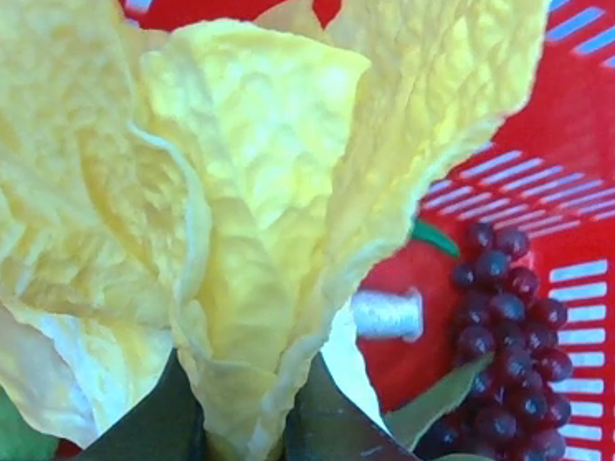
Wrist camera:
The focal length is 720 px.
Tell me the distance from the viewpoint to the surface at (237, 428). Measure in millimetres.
100

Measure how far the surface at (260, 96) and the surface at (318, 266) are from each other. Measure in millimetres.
28

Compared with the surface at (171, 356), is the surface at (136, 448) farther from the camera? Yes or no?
no

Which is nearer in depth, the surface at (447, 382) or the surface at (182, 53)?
surface at (182, 53)

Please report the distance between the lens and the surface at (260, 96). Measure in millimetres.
112

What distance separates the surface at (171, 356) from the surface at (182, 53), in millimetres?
50

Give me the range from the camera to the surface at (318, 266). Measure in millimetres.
106

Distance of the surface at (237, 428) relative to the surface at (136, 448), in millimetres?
19

